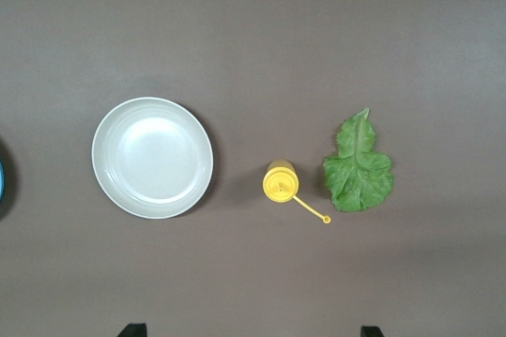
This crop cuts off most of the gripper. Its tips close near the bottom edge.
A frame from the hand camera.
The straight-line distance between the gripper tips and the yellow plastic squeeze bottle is 31.7 cm.
